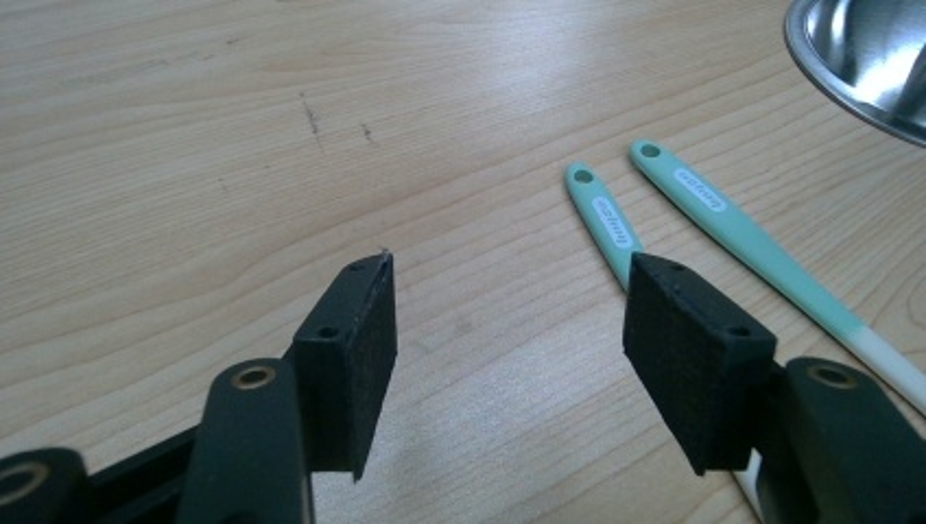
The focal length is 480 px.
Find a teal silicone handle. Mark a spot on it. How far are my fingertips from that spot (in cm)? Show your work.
Where the fingertips would meet: pixel (503, 293), depth ≈ 11.4 cm
Teal silicone handle: pixel (597, 204), depth ≈ 18.3 cm
Ahead = object depth - fingertip depth = 18.3 - 11.4 = 6.9 cm
Right of the fingertips ≈ 4.2 cm
Down from the fingertips ≈ -3.0 cm
Total distance = √(ahead² + right² + down²) = √(6.9² + 4.2² + (-3.0)²) = 8.6 cm
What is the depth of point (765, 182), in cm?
19.9
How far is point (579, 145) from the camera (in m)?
0.21
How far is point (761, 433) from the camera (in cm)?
7.1
